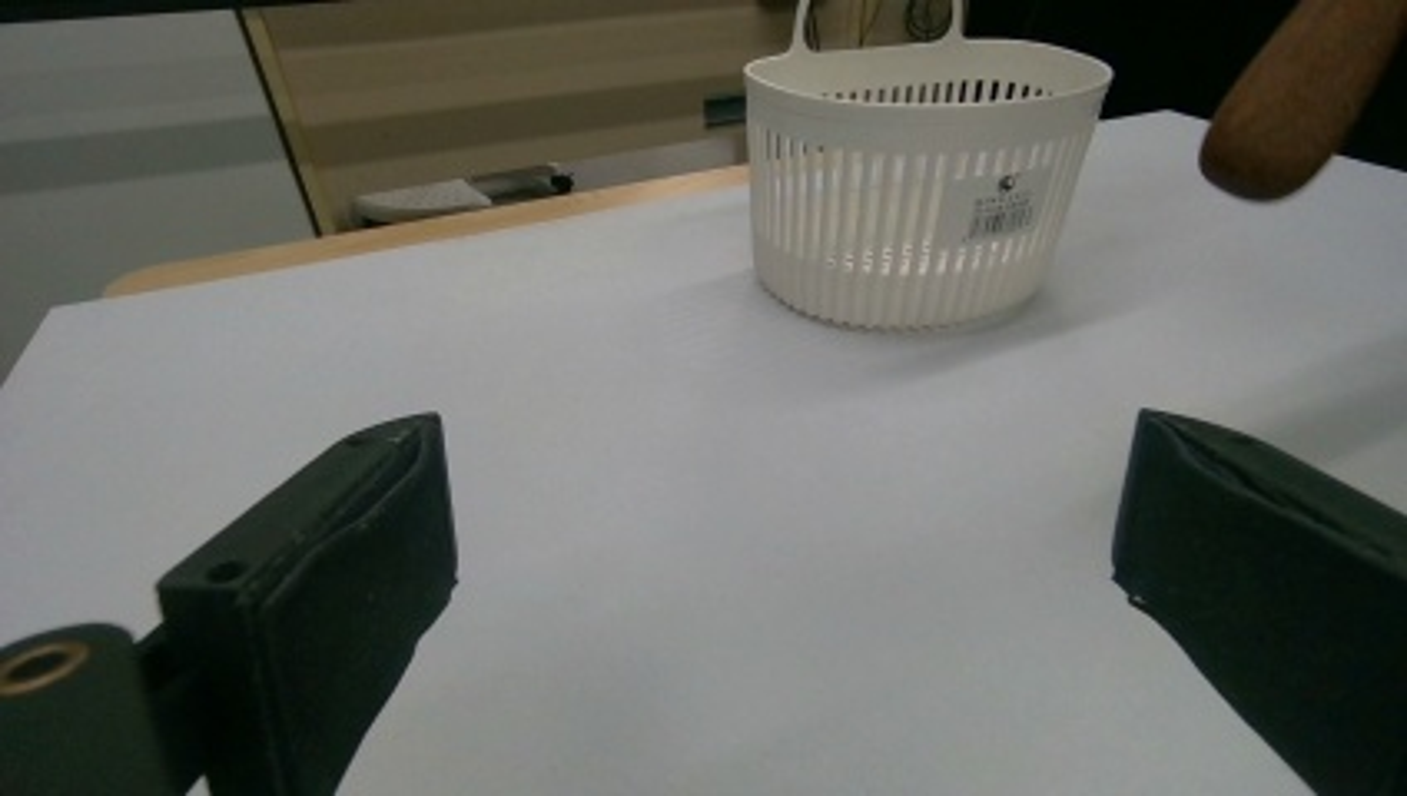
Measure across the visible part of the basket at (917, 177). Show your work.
Real span ≈ 13.8 cm
Edge pixels: (751, 164), (1080, 164)
Span in pixels = 1080 - 751 = 329 px
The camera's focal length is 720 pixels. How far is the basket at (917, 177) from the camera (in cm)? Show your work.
Depth = focal length × real span / span in pixels = 720 × 13.8 / 329 = 30.2 cm
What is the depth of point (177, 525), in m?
0.24
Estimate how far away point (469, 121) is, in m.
1.36
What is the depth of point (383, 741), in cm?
17.7
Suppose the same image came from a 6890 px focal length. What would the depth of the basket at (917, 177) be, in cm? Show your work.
Depth = focal length × real span / span in pixels = 6890 × 13.8 / 329 = 289.0 cm
